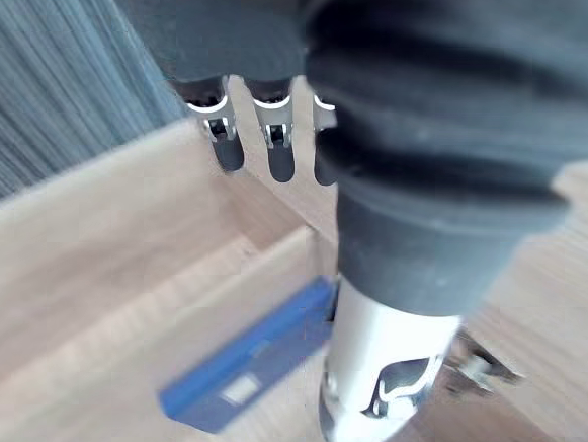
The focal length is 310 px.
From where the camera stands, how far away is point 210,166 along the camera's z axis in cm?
70.5

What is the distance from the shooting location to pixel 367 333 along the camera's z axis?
0.074m

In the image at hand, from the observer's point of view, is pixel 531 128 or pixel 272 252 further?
pixel 272 252

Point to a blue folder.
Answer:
[250, 358]

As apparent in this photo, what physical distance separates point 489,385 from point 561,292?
0.133 meters

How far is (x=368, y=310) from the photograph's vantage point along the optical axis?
71 millimetres

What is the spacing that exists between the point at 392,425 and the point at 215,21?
139 millimetres

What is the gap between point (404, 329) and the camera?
0.070 metres

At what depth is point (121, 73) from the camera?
612 millimetres

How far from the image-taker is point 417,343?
0.239 feet

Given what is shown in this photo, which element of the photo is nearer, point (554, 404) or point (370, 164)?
point (370, 164)

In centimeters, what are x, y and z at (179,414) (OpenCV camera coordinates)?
(-15.2, 25.8, 41.3)

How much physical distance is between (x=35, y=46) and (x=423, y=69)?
69.3 centimetres

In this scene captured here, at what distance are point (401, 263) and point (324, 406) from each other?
0.093 metres

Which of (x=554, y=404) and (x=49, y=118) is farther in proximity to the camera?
(x=49, y=118)

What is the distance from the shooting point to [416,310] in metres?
0.066

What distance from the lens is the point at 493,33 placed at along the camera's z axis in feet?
0.122

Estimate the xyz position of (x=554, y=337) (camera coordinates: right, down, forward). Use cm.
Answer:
(19.0, 8.4, 20.9)
